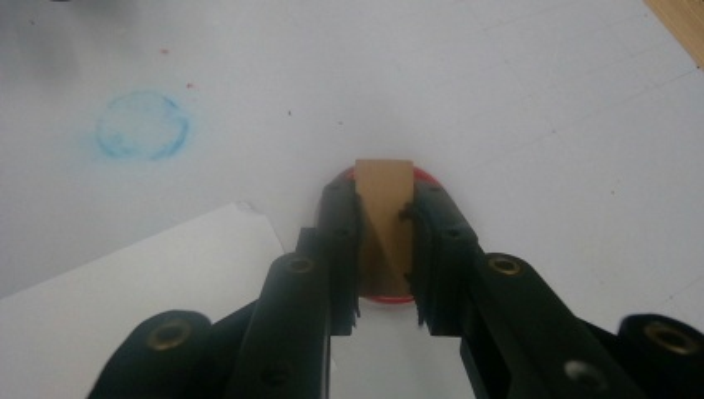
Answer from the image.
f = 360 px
<question>which is nearer, the spot at x=474, y=290 or the small tan block at x=382, y=218</question>
<answer>The spot at x=474, y=290.</answer>
<question>which is nearer, the spot at x=369, y=128 or the spot at x=485, y=288</question>
<answer>The spot at x=485, y=288.</answer>
<question>From this vantage point, how far off is the spot at x=120, y=117?</question>
<answer>203mm.</answer>
